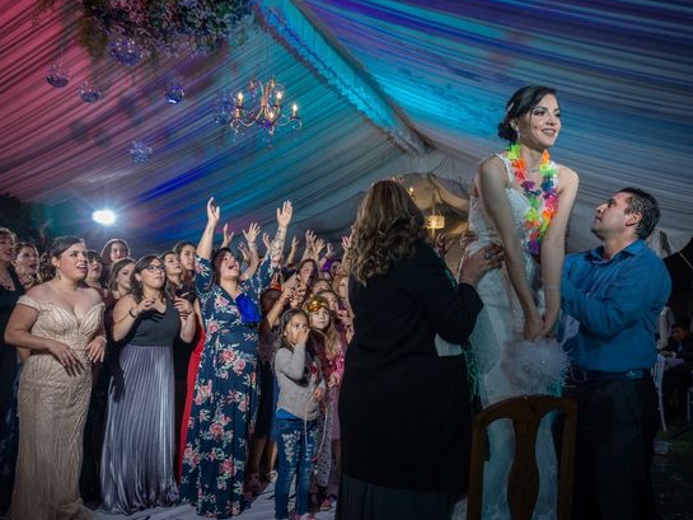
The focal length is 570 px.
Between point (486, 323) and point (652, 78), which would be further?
point (652, 78)

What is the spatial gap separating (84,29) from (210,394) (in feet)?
8.41

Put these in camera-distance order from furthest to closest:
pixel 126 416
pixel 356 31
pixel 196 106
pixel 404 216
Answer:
pixel 196 106, pixel 356 31, pixel 126 416, pixel 404 216

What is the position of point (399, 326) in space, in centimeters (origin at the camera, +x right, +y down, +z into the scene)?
(16, 20, 176)

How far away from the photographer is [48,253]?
3210 millimetres

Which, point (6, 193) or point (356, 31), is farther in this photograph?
point (6, 193)

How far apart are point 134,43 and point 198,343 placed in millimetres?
2170

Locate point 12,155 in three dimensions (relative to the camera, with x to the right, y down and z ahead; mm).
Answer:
(-3351, -1047, 5777)

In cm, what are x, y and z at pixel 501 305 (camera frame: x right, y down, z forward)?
(54, 16, 199)

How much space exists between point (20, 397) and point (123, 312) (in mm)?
860

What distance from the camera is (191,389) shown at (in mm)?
4280

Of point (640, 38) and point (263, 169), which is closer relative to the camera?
point (640, 38)

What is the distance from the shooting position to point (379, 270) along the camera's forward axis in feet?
5.90

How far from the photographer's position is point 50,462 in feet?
9.91

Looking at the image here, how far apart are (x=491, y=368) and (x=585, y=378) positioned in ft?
1.87

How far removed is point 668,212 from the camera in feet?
20.4

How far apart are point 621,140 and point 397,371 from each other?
11.8ft

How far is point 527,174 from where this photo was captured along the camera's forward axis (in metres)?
1.99

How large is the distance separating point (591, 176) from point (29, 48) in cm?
517

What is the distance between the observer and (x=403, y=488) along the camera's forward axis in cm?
172

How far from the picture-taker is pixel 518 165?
1.99 meters

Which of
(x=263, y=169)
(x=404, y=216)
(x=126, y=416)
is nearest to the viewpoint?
(x=404, y=216)

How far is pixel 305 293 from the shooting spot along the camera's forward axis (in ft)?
15.2
